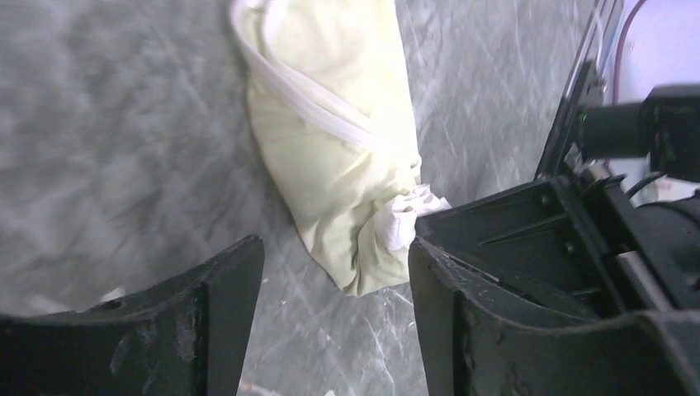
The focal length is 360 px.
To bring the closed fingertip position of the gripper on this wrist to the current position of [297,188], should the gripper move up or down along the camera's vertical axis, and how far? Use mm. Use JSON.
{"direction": "up", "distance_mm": 23}

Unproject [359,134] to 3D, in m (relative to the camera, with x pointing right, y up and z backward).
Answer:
(0.005, 0.031, -0.170)

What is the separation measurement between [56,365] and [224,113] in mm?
119

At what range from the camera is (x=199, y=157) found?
0.474ft

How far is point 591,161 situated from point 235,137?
0.410m

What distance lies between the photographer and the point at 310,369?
186 millimetres

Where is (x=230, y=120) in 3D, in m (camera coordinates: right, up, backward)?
(-0.051, 0.034, -0.152)

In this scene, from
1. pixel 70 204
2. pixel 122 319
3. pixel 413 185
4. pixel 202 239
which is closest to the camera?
pixel 122 319

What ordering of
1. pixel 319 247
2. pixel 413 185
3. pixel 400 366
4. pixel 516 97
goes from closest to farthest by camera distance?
pixel 319 247 → pixel 413 185 → pixel 400 366 → pixel 516 97

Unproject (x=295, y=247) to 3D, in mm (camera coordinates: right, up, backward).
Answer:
(-26, -23, -177)

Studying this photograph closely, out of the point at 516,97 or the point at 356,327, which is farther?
the point at 516,97

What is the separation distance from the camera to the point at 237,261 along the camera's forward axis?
113 millimetres

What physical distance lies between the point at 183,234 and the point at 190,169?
0.086 feet

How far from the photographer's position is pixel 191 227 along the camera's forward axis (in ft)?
0.471

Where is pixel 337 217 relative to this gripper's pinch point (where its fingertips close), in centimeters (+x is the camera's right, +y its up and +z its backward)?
(0.0, 0.9, -2.5)

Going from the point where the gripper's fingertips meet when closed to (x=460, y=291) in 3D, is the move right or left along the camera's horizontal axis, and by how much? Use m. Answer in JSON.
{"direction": "right", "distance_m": 0.033}

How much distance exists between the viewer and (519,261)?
0.189m

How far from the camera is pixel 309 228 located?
0.568 feet

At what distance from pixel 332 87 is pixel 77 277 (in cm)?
12.5

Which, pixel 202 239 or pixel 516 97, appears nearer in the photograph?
pixel 202 239

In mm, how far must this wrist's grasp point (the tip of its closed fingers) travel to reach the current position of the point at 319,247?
30

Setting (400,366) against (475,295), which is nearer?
(475,295)

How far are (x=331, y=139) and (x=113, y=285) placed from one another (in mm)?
104

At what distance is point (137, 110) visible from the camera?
12.9cm

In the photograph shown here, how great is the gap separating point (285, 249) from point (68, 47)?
0.112m

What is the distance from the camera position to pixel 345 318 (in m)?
0.200

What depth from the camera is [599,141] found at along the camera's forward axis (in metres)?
0.383
